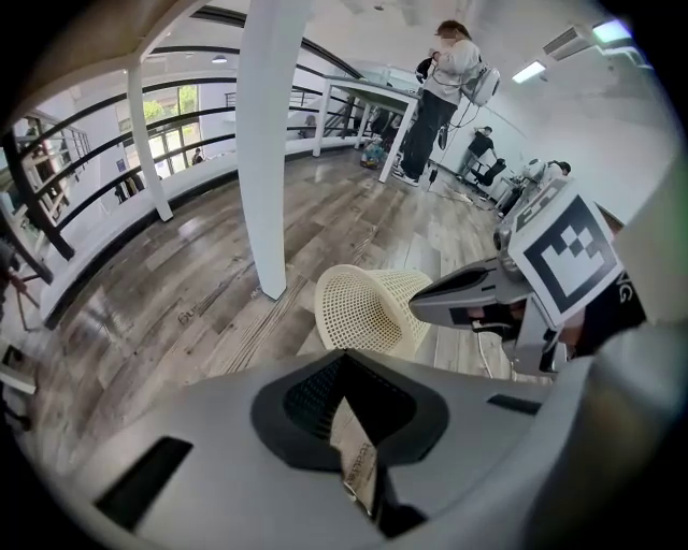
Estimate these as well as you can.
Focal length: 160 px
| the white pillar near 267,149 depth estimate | 0.17 metres |
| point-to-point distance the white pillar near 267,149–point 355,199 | 0.85 metres |
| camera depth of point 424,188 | 1.59 metres |
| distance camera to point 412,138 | 1.21 metres |
